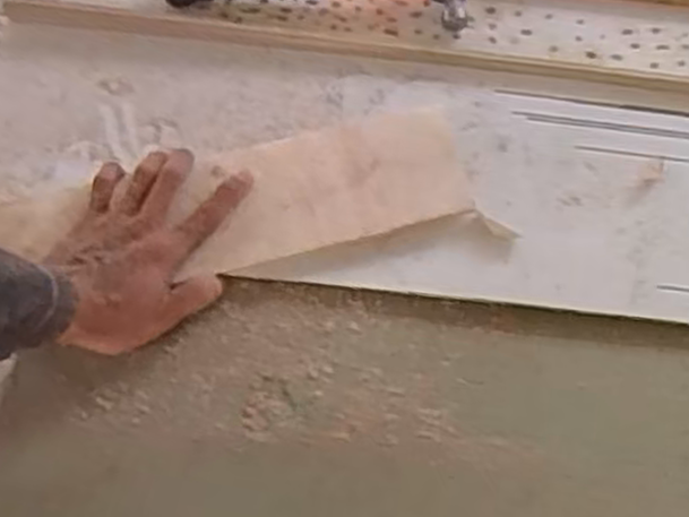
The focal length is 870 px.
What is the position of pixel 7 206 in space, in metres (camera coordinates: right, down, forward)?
(-0.253, -0.040, 0.704)

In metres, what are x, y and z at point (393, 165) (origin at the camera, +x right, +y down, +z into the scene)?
(0.040, -0.074, 0.695)

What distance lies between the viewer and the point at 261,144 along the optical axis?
718mm

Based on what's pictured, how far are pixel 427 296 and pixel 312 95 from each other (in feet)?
0.69

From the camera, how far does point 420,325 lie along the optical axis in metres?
0.66

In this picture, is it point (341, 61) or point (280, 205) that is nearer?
point (280, 205)

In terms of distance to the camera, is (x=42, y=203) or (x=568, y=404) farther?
(x=42, y=203)

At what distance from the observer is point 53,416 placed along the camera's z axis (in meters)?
0.63

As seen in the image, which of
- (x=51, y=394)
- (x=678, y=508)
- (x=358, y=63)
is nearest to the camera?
(x=678, y=508)

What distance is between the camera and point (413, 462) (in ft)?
1.99

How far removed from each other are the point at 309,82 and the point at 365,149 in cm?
9.8

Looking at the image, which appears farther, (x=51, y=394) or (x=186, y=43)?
(x=186, y=43)

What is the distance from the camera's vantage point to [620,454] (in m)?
0.61

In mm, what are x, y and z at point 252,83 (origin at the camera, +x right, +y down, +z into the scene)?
(-75, -149, 760)

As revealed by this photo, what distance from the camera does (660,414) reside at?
0.62 m

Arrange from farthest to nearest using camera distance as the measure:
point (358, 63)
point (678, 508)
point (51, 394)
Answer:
point (358, 63) → point (51, 394) → point (678, 508)

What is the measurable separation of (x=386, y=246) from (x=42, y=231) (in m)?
0.26

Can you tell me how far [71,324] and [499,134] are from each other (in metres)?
0.36

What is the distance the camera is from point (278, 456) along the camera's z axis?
23.93 inches

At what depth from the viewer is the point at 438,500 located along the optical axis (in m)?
0.59

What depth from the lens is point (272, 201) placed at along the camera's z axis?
0.69 m

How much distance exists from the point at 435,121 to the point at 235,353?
246 millimetres

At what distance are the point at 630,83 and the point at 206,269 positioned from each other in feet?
1.29
